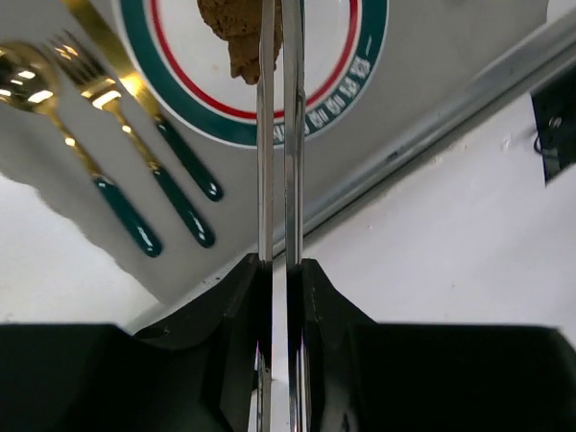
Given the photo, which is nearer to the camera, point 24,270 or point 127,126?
point 127,126

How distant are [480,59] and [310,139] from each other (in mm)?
186

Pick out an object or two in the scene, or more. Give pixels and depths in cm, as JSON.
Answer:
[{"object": "plate", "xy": [326, 115], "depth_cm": 31.8}, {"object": "bread", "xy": [235, 27], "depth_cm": 16.5}]

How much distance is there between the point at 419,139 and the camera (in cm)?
37.4

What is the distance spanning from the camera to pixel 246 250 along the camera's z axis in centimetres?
35.8

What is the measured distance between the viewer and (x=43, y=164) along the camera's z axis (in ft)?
0.919

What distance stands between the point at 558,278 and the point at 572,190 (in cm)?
14.3

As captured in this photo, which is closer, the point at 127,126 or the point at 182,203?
the point at 127,126

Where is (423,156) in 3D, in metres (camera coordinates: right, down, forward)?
(0.139, -0.061, 0.384)

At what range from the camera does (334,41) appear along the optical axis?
0.306 metres

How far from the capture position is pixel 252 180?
1.098 feet

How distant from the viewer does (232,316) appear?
0.281 ft

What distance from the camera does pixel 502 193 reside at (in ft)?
1.423

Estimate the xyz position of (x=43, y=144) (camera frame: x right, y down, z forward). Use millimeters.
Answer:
(-177, -52, 276)

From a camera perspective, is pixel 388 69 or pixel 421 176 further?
pixel 421 176

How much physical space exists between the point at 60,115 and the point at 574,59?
1.612ft

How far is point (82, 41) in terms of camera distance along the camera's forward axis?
26.2 cm

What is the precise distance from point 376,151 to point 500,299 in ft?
1.026
